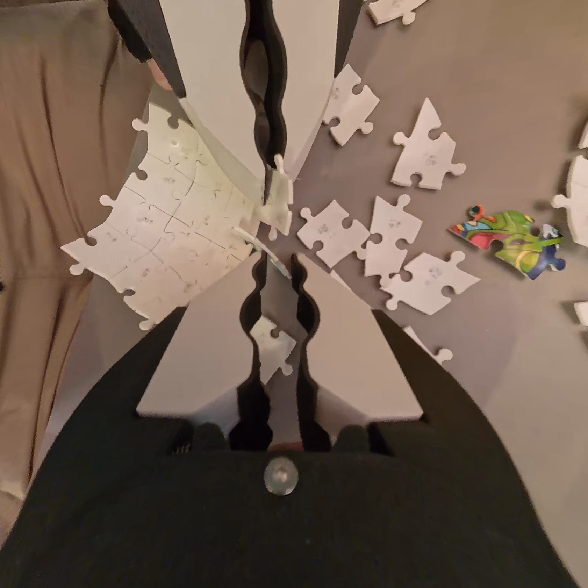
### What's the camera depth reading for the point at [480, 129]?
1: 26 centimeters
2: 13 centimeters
2: 13 centimeters

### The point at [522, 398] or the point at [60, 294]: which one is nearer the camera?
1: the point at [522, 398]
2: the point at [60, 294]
1: the point at [522, 398]

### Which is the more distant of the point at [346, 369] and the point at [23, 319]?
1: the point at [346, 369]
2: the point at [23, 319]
2: the point at [23, 319]

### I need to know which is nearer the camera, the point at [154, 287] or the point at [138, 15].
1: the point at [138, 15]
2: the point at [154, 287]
1: the point at [138, 15]

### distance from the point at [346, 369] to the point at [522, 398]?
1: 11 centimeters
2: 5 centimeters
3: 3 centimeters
1: 11 centimeters

